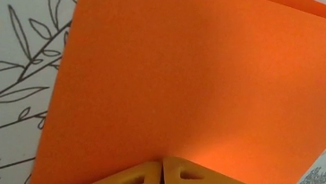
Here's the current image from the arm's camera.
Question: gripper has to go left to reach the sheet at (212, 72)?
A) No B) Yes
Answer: A

